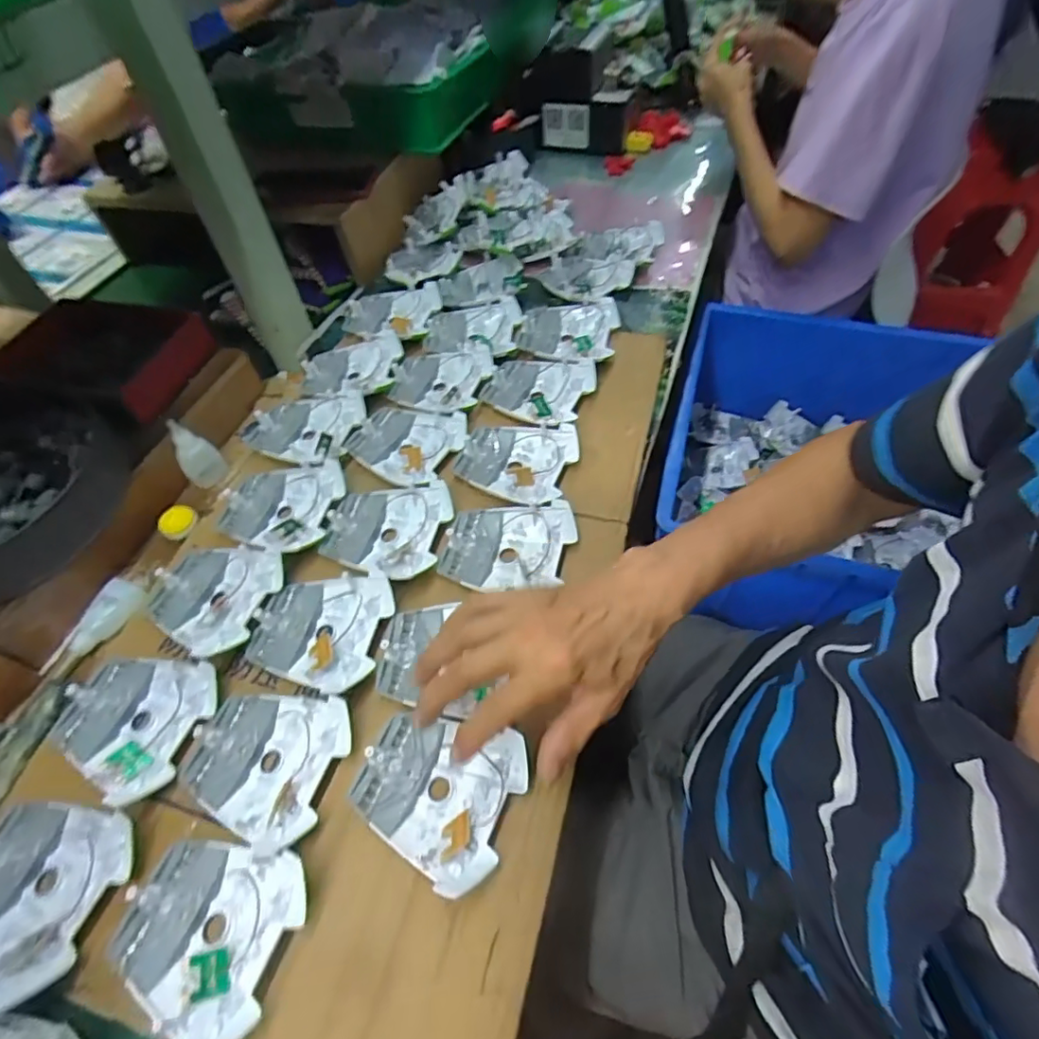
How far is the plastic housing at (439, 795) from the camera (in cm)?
38.8
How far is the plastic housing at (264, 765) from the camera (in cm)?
40.1
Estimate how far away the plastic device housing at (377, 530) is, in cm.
50.5
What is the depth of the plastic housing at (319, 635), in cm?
45.5
